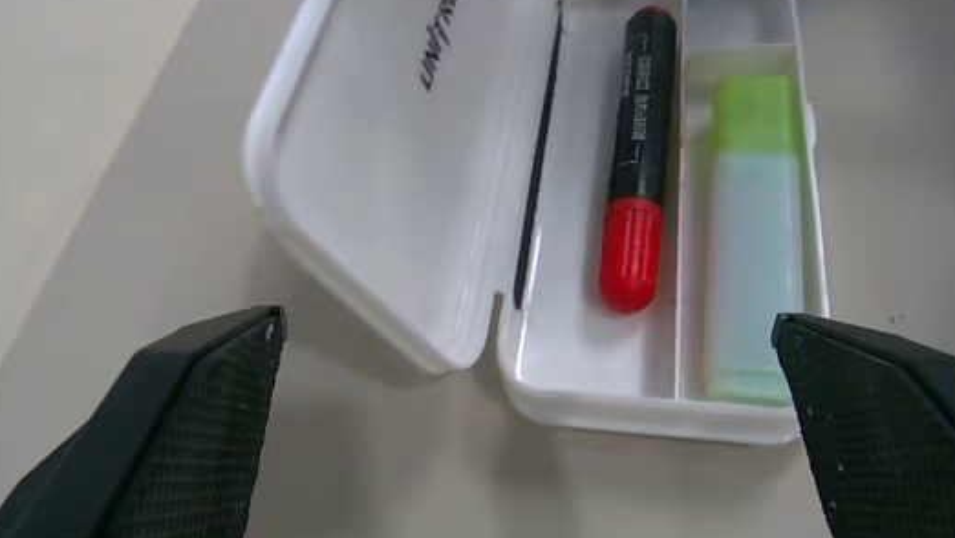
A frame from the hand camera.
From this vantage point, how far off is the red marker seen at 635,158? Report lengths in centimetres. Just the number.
21.0
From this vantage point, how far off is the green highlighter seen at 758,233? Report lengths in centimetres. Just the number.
20.2
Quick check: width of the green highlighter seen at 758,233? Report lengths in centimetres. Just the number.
2.4
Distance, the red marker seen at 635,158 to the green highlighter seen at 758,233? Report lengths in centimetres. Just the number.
4.1
